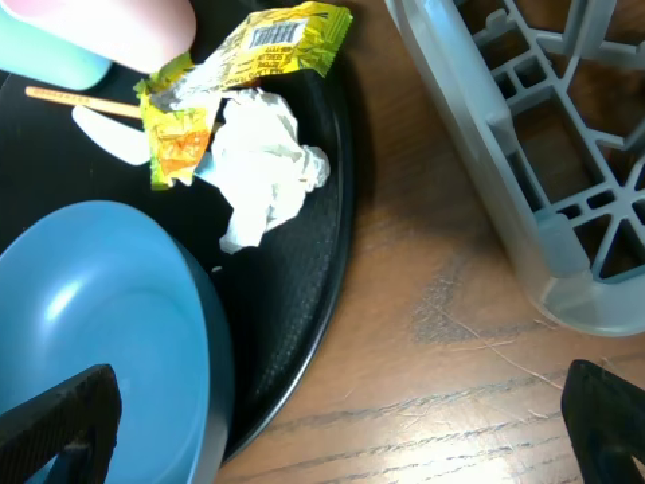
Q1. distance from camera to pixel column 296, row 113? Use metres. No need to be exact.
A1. Around 0.24 metres.

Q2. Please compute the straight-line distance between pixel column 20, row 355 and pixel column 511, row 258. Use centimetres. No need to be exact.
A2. Around 30 centimetres.

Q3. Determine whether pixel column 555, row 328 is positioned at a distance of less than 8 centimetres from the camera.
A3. No

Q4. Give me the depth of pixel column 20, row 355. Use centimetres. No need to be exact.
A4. The depth is 29 centimetres.

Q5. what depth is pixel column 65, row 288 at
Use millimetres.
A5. I'd estimate 282 millimetres.

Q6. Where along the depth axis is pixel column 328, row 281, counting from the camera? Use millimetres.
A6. Around 217 millimetres.

